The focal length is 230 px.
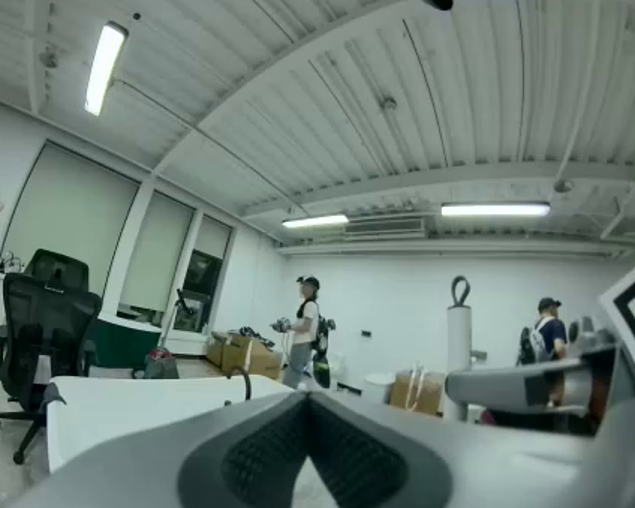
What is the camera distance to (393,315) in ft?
11.47

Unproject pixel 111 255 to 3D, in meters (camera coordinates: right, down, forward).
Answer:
(-2.860, -0.053, 2.445)

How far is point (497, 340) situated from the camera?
8.477 ft

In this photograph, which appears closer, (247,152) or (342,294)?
(247,152)

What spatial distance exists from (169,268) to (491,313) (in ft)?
16.07

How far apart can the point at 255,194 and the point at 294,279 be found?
2.04 metres

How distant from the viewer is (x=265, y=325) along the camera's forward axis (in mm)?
4505

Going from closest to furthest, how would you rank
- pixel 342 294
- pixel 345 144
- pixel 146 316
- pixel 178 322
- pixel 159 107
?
pixel 159 107, pixel 345 144, pixel 146 316, pixel 178 322, pixel 342 294

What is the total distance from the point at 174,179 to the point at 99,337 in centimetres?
238.8

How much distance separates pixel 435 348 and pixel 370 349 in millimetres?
1010

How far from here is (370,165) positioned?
97.94 inches

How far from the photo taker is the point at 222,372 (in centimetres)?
289.4

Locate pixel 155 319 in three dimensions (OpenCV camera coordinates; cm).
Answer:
(-251.8, 98.2, 289.1)

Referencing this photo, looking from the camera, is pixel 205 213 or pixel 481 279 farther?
pixel 205 213

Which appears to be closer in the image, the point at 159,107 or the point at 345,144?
the point at 159,107

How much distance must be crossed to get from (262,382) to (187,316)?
2.62m

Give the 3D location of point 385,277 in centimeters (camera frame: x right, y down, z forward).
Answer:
(117.2, 39.9, 379.4)

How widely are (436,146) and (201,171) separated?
2979 mm

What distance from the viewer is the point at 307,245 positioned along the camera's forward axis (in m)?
4.42

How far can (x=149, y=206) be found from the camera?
114.12 inches

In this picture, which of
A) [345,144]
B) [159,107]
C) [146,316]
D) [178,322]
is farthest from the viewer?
[178,322]

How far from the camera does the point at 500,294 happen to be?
2.78 metres

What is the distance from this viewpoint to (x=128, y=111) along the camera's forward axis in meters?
1.82
